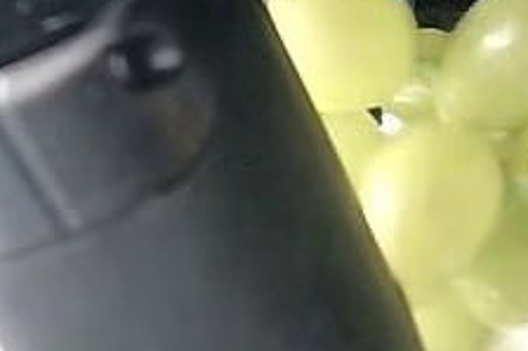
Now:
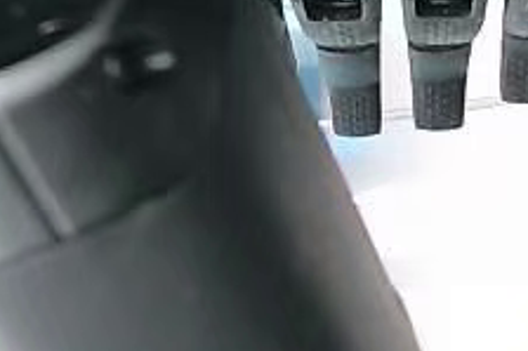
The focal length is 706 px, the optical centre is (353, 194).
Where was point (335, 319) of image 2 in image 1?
on the gripper
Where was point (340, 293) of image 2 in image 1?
on the gripper
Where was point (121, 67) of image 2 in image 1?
on the gripper
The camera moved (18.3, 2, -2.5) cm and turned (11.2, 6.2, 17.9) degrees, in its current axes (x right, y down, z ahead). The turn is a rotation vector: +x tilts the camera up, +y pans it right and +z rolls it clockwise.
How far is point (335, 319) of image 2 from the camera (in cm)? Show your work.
Match in image 1: it moves with the camera, so can't triangulate
Depth ~ 7.2 cm
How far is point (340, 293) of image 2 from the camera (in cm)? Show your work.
Match in image 1: it moves with the camera, so can't triangulate
Depth ~ 7.2 cm
